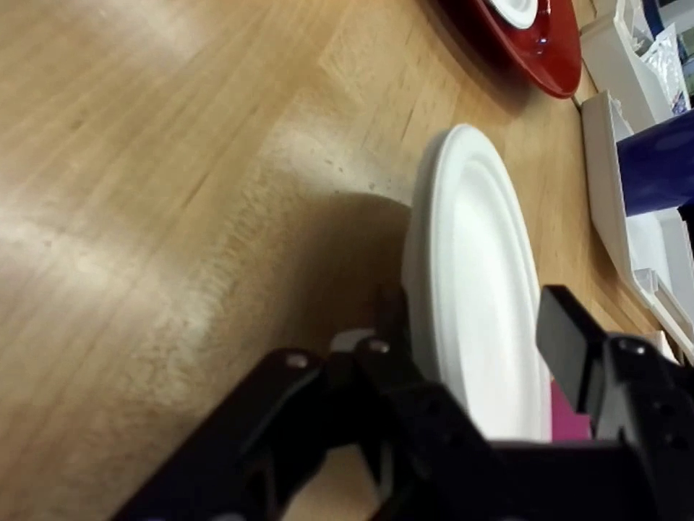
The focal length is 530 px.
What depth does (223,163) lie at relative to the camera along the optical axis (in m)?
0.161

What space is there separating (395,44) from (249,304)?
16.0cm

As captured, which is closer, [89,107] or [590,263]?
[89,107]

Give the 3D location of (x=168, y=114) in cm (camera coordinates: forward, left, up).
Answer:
(15.2, 5.0, 4.1)

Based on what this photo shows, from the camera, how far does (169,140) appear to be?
0.491 feet

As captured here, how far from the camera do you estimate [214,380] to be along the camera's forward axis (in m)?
0.141

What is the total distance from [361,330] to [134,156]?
0.295ft

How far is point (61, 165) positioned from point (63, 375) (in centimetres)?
4.8

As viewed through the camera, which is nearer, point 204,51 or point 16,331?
point 16,331

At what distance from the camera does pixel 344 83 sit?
21.5 cm

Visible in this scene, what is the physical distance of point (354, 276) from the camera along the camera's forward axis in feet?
0.628

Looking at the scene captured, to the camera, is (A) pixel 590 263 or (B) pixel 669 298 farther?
(B) pixel 669 298

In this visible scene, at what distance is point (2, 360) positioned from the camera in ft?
0.359

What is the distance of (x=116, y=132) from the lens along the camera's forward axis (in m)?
0.139

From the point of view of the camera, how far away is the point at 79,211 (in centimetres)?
12.7

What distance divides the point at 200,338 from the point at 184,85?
7.4 cm

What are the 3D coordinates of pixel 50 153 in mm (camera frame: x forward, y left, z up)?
(126, 68, 24)
